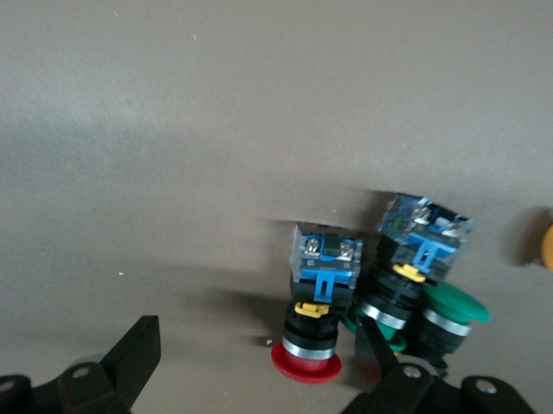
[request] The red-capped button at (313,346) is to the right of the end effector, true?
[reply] yes
